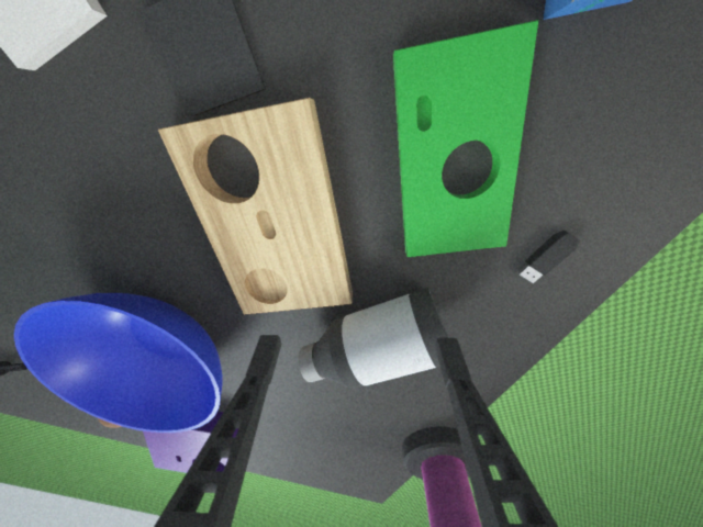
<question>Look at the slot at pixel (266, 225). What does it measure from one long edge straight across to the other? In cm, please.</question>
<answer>About 1 cm.</answer>
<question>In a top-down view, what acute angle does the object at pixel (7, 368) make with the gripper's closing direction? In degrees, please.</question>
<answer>About 9 deg.</answer>
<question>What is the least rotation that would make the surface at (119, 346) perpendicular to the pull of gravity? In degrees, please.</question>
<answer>About 37 deg.</answer>
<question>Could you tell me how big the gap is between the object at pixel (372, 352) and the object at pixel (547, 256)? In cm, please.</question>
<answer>About 6 cm.</answer>
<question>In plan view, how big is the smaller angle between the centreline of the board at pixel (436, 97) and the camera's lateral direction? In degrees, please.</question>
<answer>About 81 deg.</answer>
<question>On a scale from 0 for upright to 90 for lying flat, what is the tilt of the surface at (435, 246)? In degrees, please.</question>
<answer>About 90 deg.</answer>
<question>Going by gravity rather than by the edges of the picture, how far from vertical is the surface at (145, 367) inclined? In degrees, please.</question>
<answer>About 52 deg.</answer>
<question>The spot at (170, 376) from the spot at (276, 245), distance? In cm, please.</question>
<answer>About 20 cm.</answer>
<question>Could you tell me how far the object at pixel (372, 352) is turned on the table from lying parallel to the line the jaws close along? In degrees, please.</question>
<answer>About 26 deg.</answer>
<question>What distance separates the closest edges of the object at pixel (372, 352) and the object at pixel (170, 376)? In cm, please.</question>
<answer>About 6 cm.</answer>
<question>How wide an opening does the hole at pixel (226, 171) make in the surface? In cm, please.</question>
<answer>About 4 cm.</answer>
